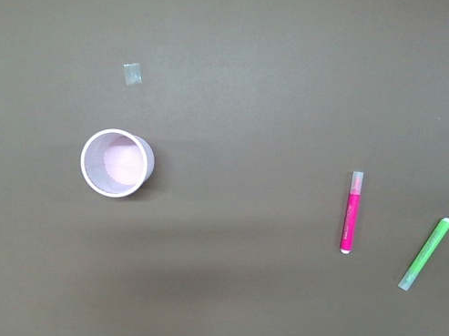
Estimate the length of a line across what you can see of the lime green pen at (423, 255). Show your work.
Real size ≈ 12.9 cm
Edges: (402, 287), (448, 219)
Apparent size = sqrt((448 - 402)^2 + (287 - 219)^2) = 82 px
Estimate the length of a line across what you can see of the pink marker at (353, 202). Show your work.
Real size ≈ 13.2 cm
Edges: (345, 253), (359, 171)
Apparent size = sqrt((359 - 345)^2 + (253 - 171)^2) = 83 px
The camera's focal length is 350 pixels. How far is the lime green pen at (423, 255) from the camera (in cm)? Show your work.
Depth = focal length * real size / apparent size = 350 * 12.9 / 82 = 55.1 cm
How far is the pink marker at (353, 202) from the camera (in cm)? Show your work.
Depth = focal length * real size / apparent size = 350 * 13.2 / 83 = 55.7 cm
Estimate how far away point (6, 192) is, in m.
0.59
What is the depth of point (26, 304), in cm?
62.8
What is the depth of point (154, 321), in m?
0.62
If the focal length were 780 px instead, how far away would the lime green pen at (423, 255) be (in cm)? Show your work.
Depth = focal length * real size / apparent size = 780 * 12.9 / 82 = 122.7 cm
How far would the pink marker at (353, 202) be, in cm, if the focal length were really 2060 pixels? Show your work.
Depth = focal length * real size / apparent size = 2060 * 13.2 / 83 = 327.6 cm
